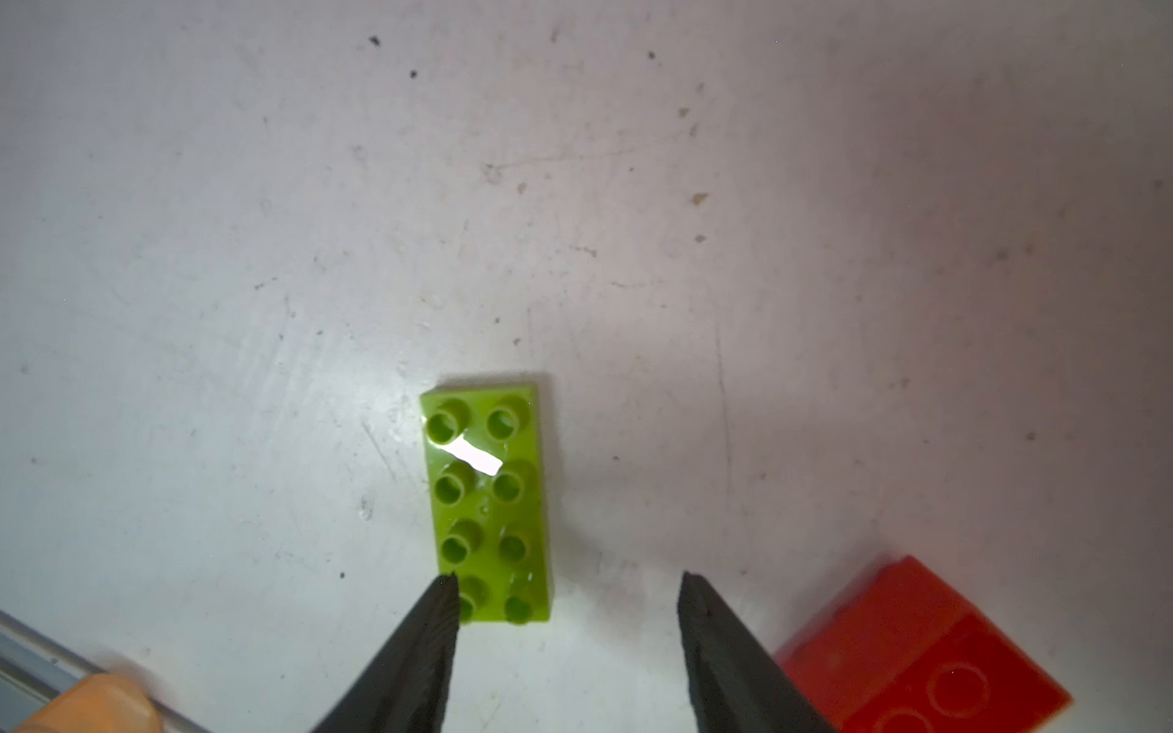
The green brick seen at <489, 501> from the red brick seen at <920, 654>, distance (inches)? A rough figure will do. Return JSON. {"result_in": 4}
